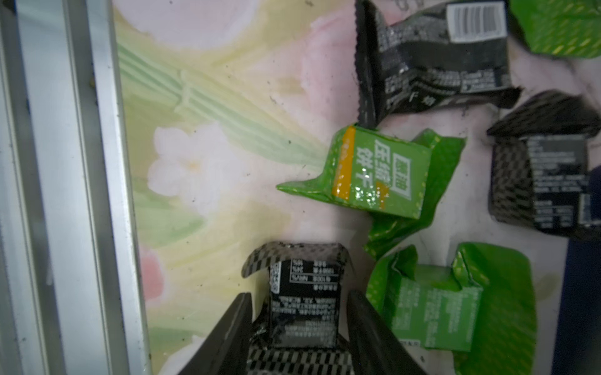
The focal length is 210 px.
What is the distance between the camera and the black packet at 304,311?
About 93 mm.
